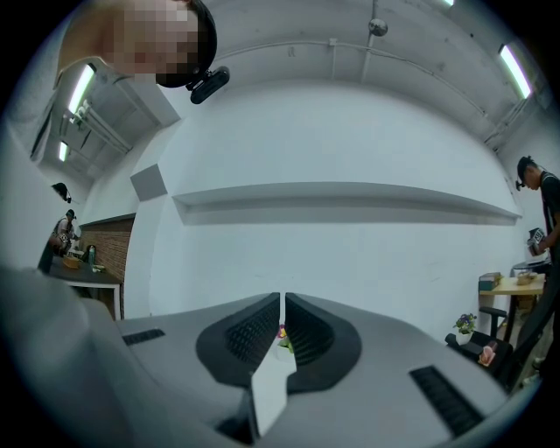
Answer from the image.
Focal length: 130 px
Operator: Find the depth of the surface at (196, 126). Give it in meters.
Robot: 0.844 meters
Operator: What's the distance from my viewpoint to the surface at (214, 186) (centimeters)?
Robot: 67.0 centimeters
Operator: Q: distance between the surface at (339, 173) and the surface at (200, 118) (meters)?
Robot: 1.297 meters
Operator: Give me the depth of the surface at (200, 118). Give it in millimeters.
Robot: 910 millimeters
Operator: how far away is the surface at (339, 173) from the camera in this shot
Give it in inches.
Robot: 23.7 inches
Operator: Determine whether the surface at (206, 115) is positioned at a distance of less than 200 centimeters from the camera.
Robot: yes
